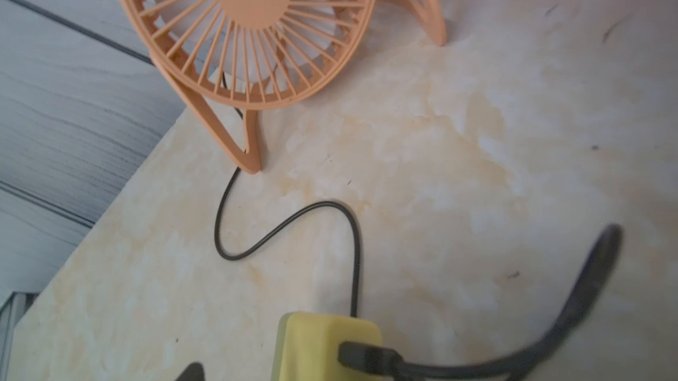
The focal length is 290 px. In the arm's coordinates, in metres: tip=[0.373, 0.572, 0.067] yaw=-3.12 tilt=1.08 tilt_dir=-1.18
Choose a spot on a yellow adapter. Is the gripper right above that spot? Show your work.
Yellow adapter: at (324, 375)
Spot straight below the gripper: (359, 362)
Offset right in the image ≈ 0.011 m (measured parallel to the ground, though from here the point appears left of the landing spot)
Offset up in the image ≈ -0.004 m
Image right, in the arm's axes = (cos(yaw), sin(yaw)) = (cos(-3.12), sin(-3.12)) = (-1.000, -0.022)
Image up, in the arm's axes = (-sin(yaw), cos(yaw)) = (0.022, -1.000)
Move = offset right × image right + offset up × image up = 0.011 × (-1.000, -0.022) + (-0.004) × (0.022, -1.000) = (-0.011, 0.004) m
Goal = tip + move = (0.373, 0.572) + (-0.011, 0.004) = (0.362, 0.576) m
Distance to move = √((-0.011)² + 0.004²) = 0.012 m
Lined up (within 0.02 m)? 0.012 < 0.02, so yes
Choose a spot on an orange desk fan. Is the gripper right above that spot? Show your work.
Orange desk fan: at (245, 9)
Spot straight below the gripper: (359, 362)
Offset right in the image ≈ -0.008 m
Offset up in the image ≈ 0.135 m
Image right, in the arm's axes = (cos(yaw), sin(yaw)) = (cos(-3.12), sin(-3.12)) = (-1.000, -0.022)
Image up, in the arm's axes = (-sin(yaw), cos(yaw)) = (0.022, -1.000)
Move = offset right × image right + offset up × image up = -0.008 × (-1.000, -0.022) + 0.135 × (0.022, -1.000) = (0.011, -0.135) m
Goal = tip + move = (0.373, 0.572) + (0.011, -0.135) = (0.384, 0.437) m
Distance to move = √(0.011² + (-0.135)²) = 0.135 m
Lined up (within 0.02 m)? 0.135 ≥ 0.02, so no
